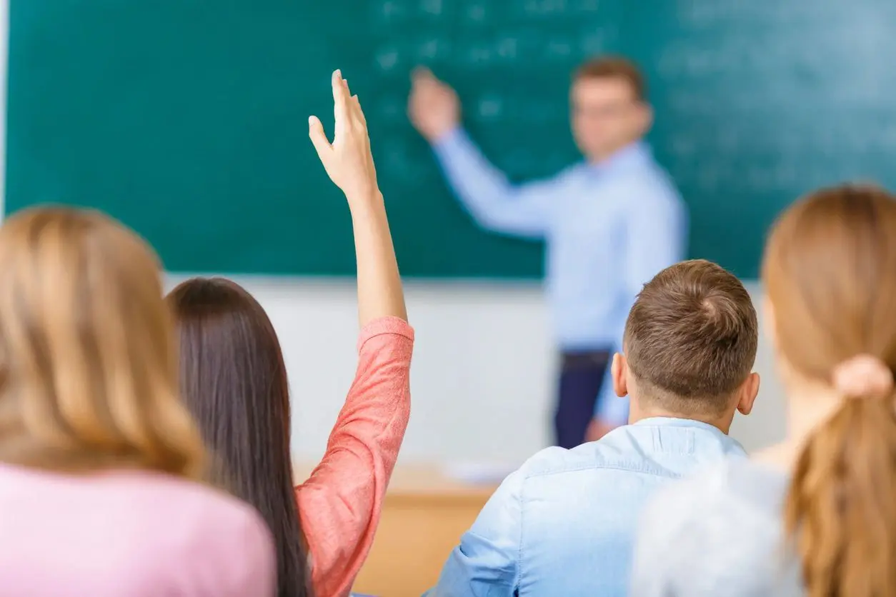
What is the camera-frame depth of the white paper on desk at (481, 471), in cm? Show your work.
Edges: (443, 467), (518, 467)
True size parallel to the image plane: about 12.7 cm
Size in pixels = 518 - 443 = 75 px
Focal length: about 2660 px
Distance = focal length * true size / size in pixels = 2660 * 12.7 / 75 = 450.4 cm
